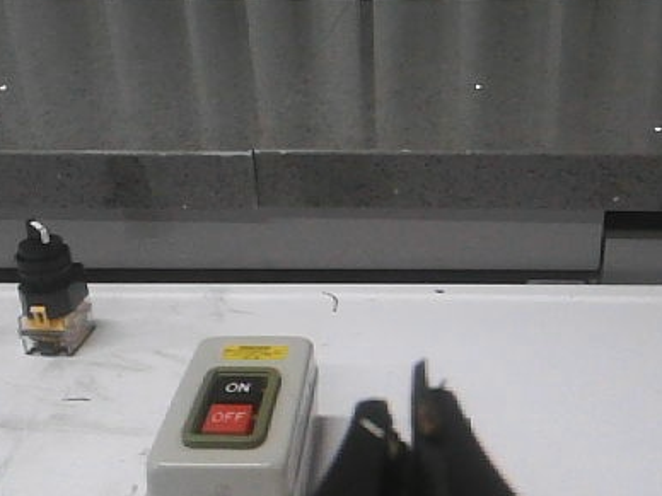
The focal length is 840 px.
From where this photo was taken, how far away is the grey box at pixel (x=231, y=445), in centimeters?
33.3 centimeters
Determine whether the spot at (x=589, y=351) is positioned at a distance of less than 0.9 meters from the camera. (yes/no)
yes
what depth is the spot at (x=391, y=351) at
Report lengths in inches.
19.1 inches
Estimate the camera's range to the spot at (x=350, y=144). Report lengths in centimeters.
53.3 centimeters
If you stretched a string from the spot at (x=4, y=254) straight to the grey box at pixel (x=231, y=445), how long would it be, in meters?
0.324 meters
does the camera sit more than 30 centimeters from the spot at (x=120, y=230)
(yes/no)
yes
